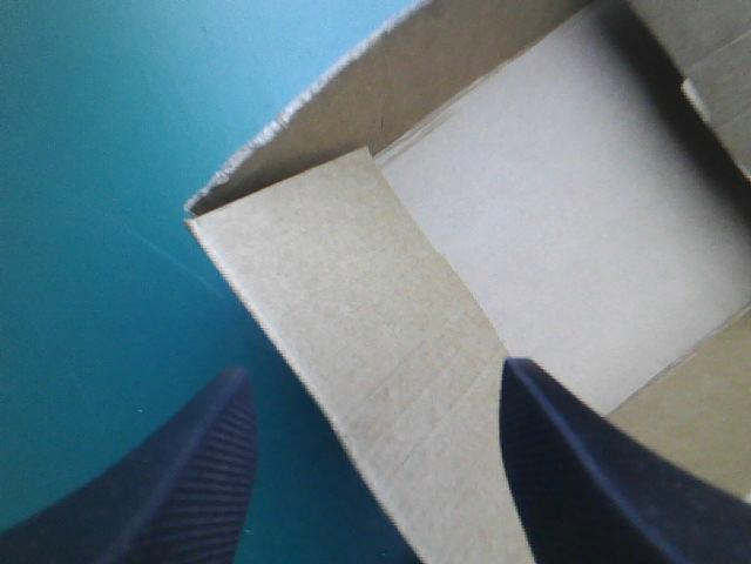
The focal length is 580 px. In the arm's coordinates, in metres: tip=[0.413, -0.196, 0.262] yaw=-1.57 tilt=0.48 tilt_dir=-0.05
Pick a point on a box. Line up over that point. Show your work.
Box: at (499, 185)
Spot straight below the gripper: (366, 356)
Gap right in the image: about 0.069 m
Gap up in the image: about 0.083 m
Image right, in the arm's axes = (cos(yaw), sin(yaw)) = (cos(-1.57), sin(-1.57)) = (0.001, -1.000)
Image up, in the arm's axes = (-sin(yaw), cos(yaw)) = (1.000, 0.001)
Move = gap right * image right + gap up * image up = 0.069 * (0.001, -1.000) + 0.083 * (1.000, 0.001) = (0.083, -0.069) m
Goal = tip + move = (0.413, -0.196) + (0.083, -0.069) = (0.496, -0.265) m
Distance to move = sqrt(0.083^2 + (-0.069)^2) = 0.108 m
Lined up already (within 0.02 m)? 0.108 >= 0.02, so no
